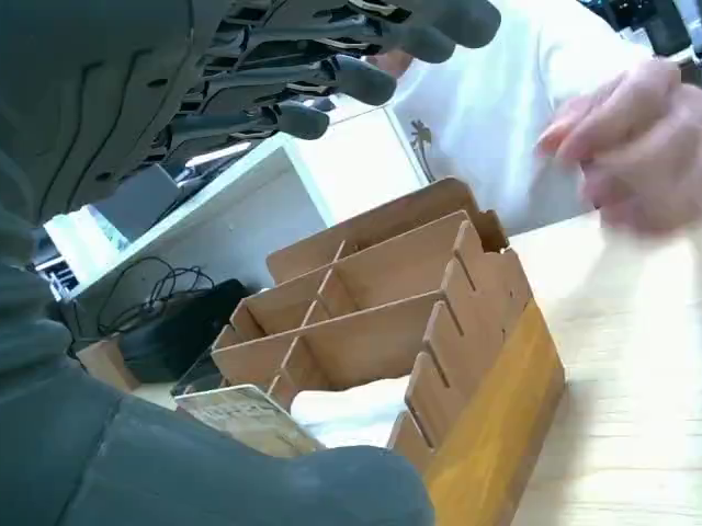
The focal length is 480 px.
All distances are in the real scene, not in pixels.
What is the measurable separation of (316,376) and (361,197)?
1.005 feet

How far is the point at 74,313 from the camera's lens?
90.0 cm

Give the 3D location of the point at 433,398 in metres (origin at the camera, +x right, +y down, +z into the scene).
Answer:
(0.031, 0.051, 0.175)

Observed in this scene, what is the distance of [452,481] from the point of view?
0.562 feet

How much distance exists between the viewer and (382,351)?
9.31 inches

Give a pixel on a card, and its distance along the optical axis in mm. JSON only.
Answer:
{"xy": [242, 416], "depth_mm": 171}

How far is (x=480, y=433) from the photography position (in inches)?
7.50

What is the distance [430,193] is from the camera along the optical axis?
26.2cm

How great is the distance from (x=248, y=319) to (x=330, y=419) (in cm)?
14.6

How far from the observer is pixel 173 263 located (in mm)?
889

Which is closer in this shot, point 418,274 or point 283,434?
point 283,434

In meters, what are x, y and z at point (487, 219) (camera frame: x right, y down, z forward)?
(0.071, -0.022, 0.243)

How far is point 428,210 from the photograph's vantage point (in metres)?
0.27

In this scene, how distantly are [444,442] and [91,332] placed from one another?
35.32 inches

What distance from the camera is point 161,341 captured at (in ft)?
2.36

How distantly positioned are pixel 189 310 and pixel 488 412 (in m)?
0.64
